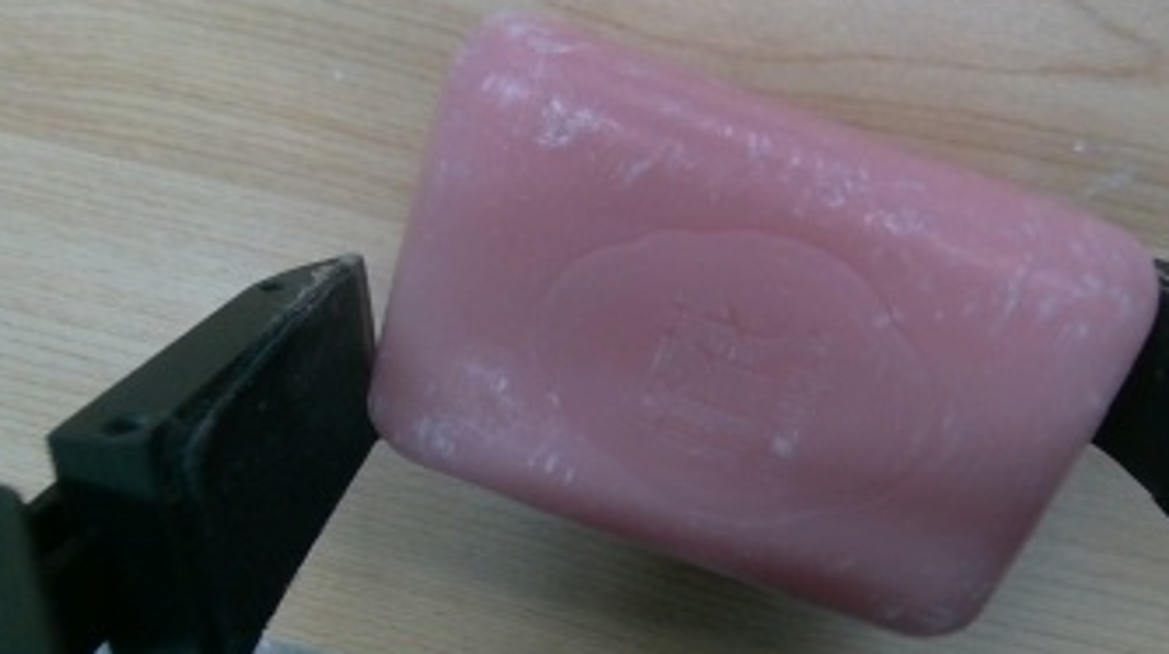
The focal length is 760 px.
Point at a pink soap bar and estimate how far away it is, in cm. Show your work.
Pixel: (764, 340)
Opposite edges: (413, 217), (1076, 453)
Size in pixels = sqrt((1076 - 413)^2 + (453 - 217)^2) = 704 px
Actual size ≈ 6.7 cm
Depth = focal length * actual size / size in pixels = 760 * 6.7 / 704 = 7.2 cm
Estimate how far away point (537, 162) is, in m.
0.068
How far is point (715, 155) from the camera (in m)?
0.067
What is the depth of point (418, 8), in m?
0.101
